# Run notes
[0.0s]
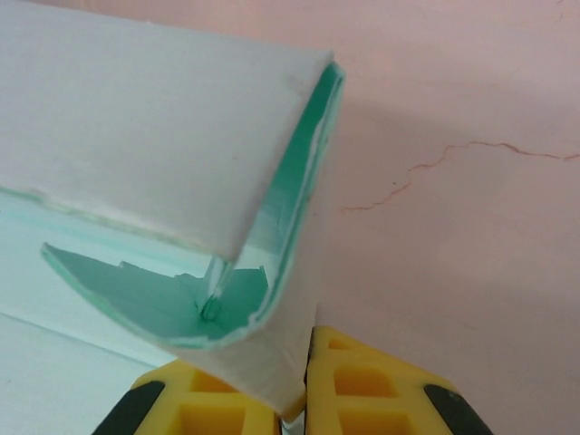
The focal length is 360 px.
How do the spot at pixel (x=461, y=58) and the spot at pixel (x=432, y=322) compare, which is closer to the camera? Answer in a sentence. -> Weighing the spot at pixel (x=461, y=58) against the spot at pixel (x=432, y=322) for camera distance, the nearer is the spot at pixel (x=432, y=322).
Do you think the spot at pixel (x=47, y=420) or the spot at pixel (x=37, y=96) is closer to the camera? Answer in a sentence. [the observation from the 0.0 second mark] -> Between the spot at pixel (x=47, y=420) and the spot at pixel (x=37, y=96), the one closer to the camera is the spot at pixel (x=37, y=96).
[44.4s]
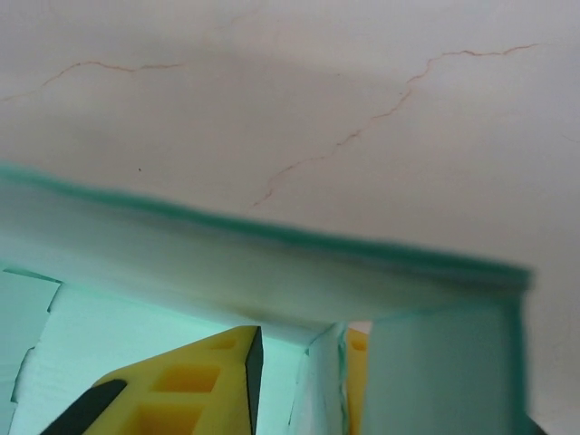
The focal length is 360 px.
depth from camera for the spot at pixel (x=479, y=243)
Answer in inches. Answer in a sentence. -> From the look of it, the spot at pixel (x=479, y=243) is 7.8 in from the camera.
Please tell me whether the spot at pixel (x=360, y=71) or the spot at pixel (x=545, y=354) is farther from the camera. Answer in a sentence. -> Of the spot at pixel (x=360, y=71) and the spot at pixel (x=545, y=354), the one sitting further away is the spot at pixel (x=360, y=71).
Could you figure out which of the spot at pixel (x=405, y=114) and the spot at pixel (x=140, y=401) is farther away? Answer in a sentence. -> Between the spot at pixel (x=405, y=114) and the spot at pixel (x=140, y=401), the more distant from the lens is the spot at pixel (x=405, y=114).
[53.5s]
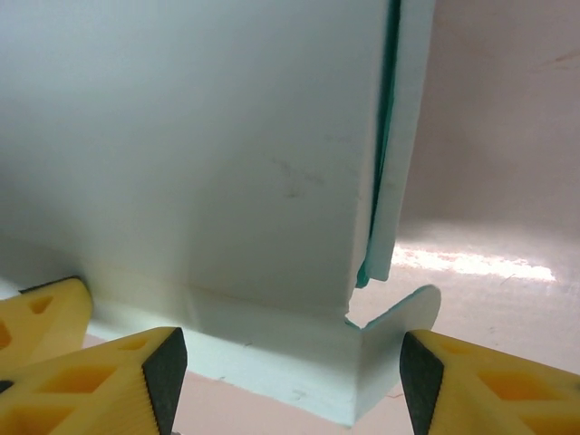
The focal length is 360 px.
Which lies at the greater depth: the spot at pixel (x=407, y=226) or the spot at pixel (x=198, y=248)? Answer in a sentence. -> Checking the spot at pixel (x=407, y=226) against the spot at pixel (x=198, y=248), the farther from the camera turns out to be the spot at pixel (x=407, y=226).
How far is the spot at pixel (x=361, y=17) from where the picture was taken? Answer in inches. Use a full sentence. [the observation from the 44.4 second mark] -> The distance between the camera and the spot at pixel (x=361, y=17) comes out to 9.4 in.
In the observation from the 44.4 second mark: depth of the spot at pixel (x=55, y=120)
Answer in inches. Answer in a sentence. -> Seen from the camera, the spot at pixel (x=55, y=120) lies at a depth of 8.8 in.
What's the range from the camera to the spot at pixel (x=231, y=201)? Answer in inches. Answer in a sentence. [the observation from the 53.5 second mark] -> Measured from the camera, the spot at pixel (x=231, y=201) is 3.3 in away.
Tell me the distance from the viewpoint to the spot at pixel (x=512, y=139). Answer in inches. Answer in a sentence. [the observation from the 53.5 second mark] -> The spot at pixel (x=512, y=139) lies at roughly 4.3 in from the camera.
